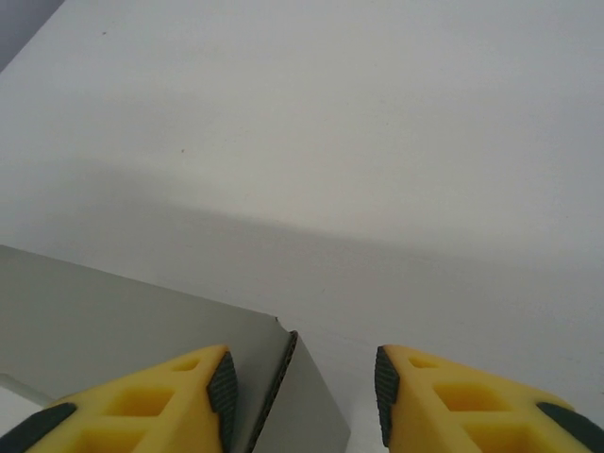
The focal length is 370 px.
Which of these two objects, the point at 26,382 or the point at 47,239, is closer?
the point at 26,382

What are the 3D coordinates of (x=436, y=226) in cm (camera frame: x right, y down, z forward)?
(7.4, 0.1, 20.7)

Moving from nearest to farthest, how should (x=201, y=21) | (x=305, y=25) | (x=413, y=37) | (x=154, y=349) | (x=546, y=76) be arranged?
(x=154, y=349) → (x=546, y=76) → (x=413, y=37) → (x=305, y=25) → (x=201, y=21)

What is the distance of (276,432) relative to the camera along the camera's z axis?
0.323ft

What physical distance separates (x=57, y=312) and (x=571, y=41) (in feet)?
1.059

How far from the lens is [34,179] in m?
0.347

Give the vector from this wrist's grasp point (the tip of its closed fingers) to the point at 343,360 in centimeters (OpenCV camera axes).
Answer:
(1.9, 3.3, 9.5)

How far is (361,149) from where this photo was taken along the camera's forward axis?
24.8cm

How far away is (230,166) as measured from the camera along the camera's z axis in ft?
0.910

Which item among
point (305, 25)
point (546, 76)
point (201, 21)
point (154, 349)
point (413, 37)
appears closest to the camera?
point (154, 349)

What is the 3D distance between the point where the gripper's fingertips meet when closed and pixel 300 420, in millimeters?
34

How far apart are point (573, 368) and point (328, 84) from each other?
0.237m

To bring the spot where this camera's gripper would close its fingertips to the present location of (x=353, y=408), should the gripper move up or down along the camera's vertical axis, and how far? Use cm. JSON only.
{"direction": "down", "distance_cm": 5.2}

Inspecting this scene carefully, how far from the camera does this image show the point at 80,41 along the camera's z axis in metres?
0.460

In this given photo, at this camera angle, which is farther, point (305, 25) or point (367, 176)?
point (305, 25)

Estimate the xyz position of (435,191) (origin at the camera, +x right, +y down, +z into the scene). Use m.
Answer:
(0.078, -0.020, 0.217)

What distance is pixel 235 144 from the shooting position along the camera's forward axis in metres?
0.287

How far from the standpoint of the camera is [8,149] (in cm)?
38.8

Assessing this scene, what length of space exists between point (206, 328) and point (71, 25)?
565mm

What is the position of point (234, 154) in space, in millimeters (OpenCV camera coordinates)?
(-53, -55, 282)

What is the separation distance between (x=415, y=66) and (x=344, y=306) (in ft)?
0.607

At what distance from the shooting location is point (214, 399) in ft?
0.243

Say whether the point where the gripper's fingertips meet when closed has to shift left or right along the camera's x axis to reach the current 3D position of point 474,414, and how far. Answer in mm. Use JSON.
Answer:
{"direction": "right", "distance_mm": 27}

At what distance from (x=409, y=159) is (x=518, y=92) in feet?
0.269

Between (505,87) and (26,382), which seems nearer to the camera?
(26,382)

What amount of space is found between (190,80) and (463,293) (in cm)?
30.2

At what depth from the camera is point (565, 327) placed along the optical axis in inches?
6.53
